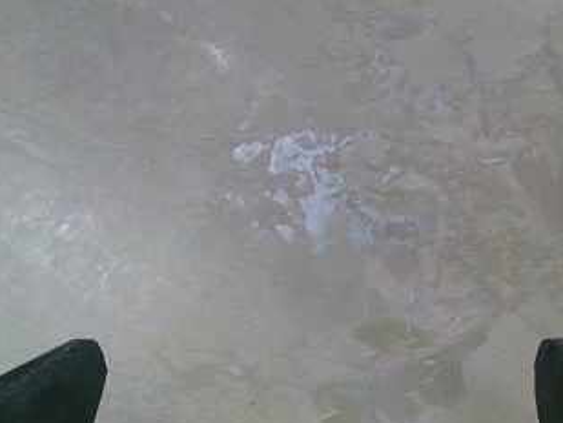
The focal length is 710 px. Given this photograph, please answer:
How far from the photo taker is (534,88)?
0.926ft

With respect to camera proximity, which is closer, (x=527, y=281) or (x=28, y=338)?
(x=28, y=338)

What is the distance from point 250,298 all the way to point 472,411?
0.311 feet

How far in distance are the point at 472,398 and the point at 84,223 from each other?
0.511ft

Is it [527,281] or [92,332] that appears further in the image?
[527,281]

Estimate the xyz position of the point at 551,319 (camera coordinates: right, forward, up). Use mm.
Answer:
(107, 270, -43)

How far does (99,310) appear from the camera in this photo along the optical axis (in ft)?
0.822

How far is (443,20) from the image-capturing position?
28.1 centimetres

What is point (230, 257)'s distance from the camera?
0.847ft

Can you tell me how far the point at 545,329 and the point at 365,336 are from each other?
0.074m

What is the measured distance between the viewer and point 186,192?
259 millimetres

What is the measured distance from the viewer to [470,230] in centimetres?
27.1

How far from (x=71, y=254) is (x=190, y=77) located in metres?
0.076

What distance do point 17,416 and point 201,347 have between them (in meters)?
0.142

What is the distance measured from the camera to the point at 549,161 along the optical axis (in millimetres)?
279

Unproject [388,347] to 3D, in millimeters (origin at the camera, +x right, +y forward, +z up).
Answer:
(40, 261, -51)

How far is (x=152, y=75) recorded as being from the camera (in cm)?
26.3

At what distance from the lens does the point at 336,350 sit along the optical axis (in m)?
0.259

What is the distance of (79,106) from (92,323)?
0.249ft

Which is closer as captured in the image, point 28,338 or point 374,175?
point 28,338

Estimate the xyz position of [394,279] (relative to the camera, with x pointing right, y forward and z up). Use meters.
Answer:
(0.043, 0.265, -0.026)
